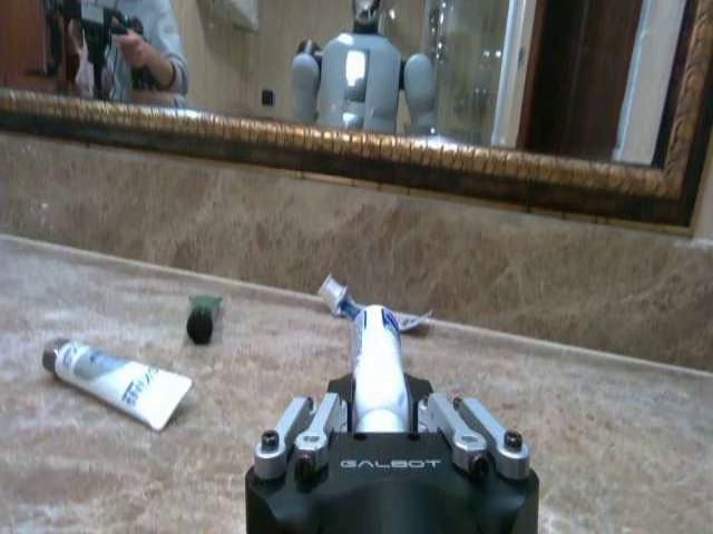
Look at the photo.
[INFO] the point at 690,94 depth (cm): 41.0
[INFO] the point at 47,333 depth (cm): 33.6
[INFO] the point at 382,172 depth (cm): 48.3
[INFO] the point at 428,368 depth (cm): 37.3
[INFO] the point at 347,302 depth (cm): 48.0
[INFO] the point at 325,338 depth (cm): 40.4
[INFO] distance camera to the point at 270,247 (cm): 52.2
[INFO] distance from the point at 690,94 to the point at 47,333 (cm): 69.8
